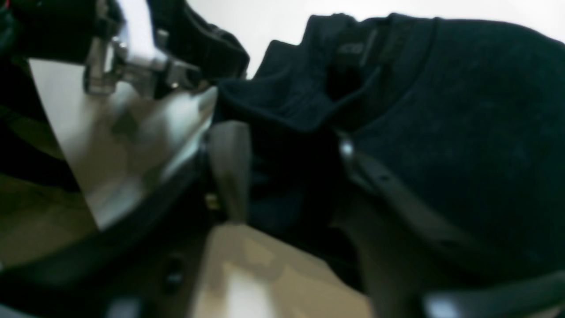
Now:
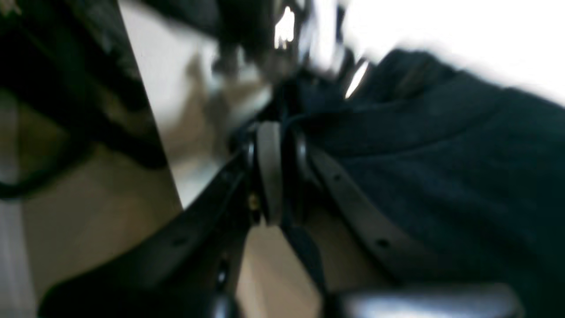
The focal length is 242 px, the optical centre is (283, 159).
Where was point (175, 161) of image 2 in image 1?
[90, 190]
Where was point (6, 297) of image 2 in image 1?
out of view
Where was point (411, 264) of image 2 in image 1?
on the gripper
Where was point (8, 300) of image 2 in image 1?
out of view
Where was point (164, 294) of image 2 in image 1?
on the gripper
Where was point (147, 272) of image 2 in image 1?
on the gripper
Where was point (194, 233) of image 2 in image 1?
on the gripper
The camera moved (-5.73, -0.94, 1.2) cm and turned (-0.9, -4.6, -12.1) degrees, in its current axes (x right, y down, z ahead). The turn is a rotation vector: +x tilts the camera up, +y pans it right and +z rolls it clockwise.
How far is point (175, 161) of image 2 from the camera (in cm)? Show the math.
Match in image 1: (90, 190)
Lens distortion: small
Corrected for the turn = (90, 190) rotated by (0.9, 4.6, 12.1) degrees = (118, 148)
Parallax in x = 118 - 175 = -57 px
Pixels from centre = 118 - 283 = -165 px
Depth = (focal length * move right - pixels from centre * move ahead) / parallax = (242 * (-5.73) - (-165) * 1.2) / (-57) = (-1386.66 - (-198)) / (-57) = -1188.66 / (-57) = 20.9 cm
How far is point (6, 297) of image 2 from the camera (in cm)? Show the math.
Match in image 1: out of view, so can't triangulate
Depth by eye: about 85.7 cm
